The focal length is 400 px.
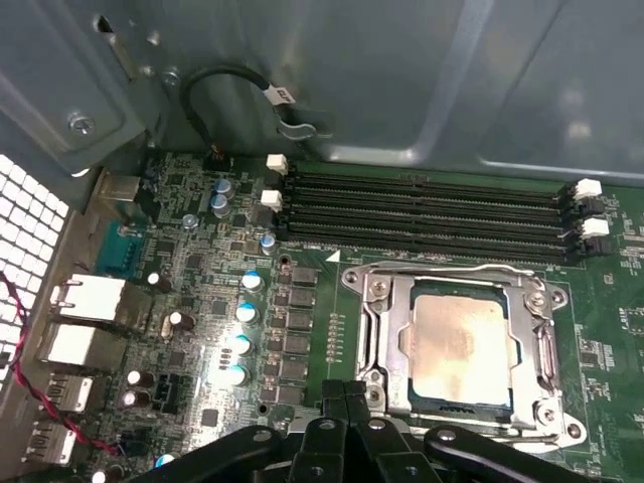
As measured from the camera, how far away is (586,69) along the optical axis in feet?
0.473

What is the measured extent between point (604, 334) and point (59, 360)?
22.3 cm

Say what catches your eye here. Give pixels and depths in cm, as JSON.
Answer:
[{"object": "green board", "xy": [202, 303], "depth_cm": 18.2}]

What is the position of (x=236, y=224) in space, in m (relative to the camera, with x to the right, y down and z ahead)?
(-0.041, -0.010, 0.196)

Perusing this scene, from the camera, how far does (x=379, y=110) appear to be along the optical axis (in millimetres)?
179

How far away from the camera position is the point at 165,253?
191 mm

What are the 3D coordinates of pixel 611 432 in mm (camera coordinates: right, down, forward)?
(118, 75, 160)

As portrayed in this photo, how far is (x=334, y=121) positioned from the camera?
0.620ft

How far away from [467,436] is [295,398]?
0.076 meters

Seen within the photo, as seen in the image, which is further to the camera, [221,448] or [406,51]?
[406,51]

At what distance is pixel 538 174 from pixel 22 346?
0.775 ft

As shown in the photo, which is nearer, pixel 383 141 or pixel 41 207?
pixel 41 207

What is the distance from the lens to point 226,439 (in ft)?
0.335

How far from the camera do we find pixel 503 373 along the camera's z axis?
6.35 inches

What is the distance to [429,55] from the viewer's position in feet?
0.486

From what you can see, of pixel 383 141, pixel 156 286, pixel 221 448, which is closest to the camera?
pixel 221 448

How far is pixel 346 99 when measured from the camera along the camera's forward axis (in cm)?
17.5

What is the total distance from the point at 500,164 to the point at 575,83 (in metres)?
0.054
